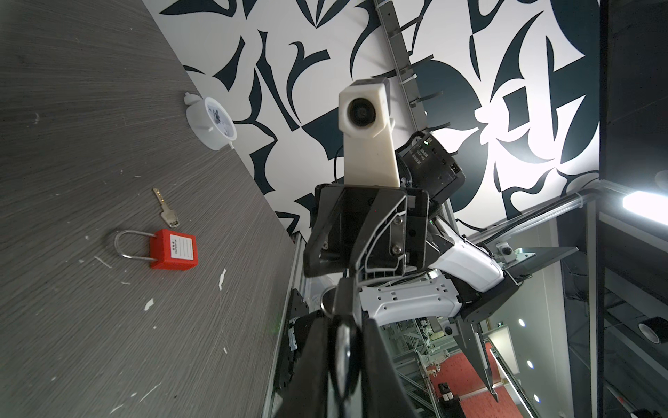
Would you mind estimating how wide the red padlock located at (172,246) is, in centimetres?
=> 3.9
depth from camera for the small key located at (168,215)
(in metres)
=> 0.304
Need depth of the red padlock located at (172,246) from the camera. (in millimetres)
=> 271
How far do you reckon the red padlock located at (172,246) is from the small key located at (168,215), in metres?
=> 0.055
